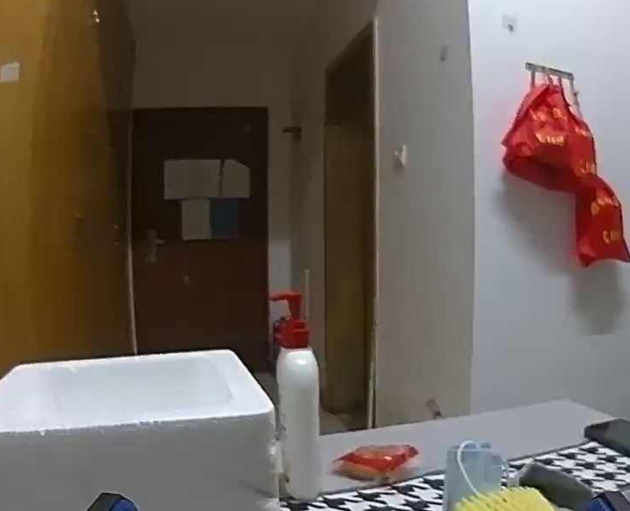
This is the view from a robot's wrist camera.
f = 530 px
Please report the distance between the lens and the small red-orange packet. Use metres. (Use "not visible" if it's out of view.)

0.52m

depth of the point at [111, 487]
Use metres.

0.24m

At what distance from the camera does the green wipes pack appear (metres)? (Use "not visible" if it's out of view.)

not visible

